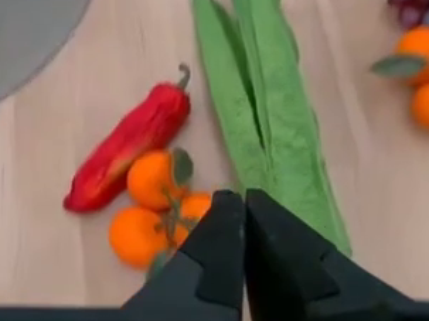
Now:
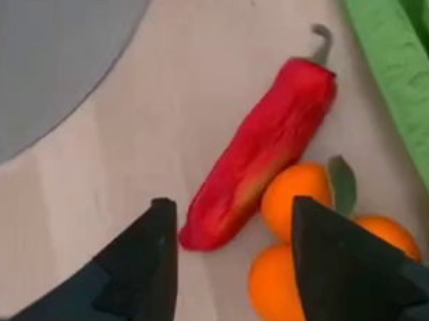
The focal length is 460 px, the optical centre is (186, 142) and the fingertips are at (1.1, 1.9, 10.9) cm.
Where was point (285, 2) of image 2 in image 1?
[165, 47]
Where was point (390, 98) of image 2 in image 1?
[220, 113]
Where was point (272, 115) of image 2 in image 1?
[143, 117]
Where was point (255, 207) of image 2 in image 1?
[123, 179]
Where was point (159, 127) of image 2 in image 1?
[62, 121]
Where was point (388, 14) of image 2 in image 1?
[225, 62]
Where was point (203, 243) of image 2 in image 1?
[81, 204]
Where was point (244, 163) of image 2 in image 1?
[118, 148]
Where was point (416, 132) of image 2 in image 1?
[233, 135]
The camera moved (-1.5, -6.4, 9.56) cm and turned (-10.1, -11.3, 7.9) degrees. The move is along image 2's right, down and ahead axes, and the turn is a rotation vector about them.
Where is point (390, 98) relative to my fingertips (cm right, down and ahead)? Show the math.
In image 1: (220, 113)
Lens distortion: small
With the camera's turn undone = (220, 113) rotated by (10.1, 11.3, -7.9) degrees = (306, 16)
Parallax in x = 306 - 390 = -84 px
Pixels from centre = 306 - 186 = 120 px
Depth = (focal length * move right - pixels from centre * move ahead) / parallax = (460 * (-1.5) - 120 * 9.56) / (-84) = (-690 - 1147.2) / (-84) = -1837.2 / (-84) = 21.9 cm
Right of the camera = (x - centre x) * depth / focal length = (390 - 186) * 21.9 / 460 = 9.7 cm
Down from the camera = (y - centre y) * depth / focal length = (98 - 142) * 21.9 / 460 = -2.1 cm
From the fingertips = (right, down, depth) - fingertips = (9.7, -2.1, 21.9) - (1.1, 1.9, 10.9) = (8.6, -4.0, 11.0) cm
Between the fingers? no
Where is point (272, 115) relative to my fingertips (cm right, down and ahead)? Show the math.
In image 1: (143, 117)
Lens distortion: small
With the camera's turn undone = (143, 117) rotated by (10.1, 11.3, -7.9) degrees = (225, 34)
Parallax in y = 34 - 115 = -81 px
Pixels from centre = 34 - 142 = -108 px
Depth = (focal length * move down - pixels from centre * move ahead) / parallax = (460 * (-6.4) - (-108) * 9.56) / (-81) = (-2944 - (-1032.48)) / (-81) = -1911.52 / (-81) = 23.6 cm
Right of the camera = (x - centre x) * depth / focal length = (272 - 186) * 23.6 / 460 = 4.4 cm
Down from the camera = (y - centre y) * depth / focal length = (115 - 142) * 23.6 / 460 = -1.4 cm
From the fingertips = (right, down, depth) - fingertips = (4.4, -1.4, 23.6) - (1.1, 1.9, 10.9) = (3.3, -3.3, 12.7) cm
Between the fingers? no
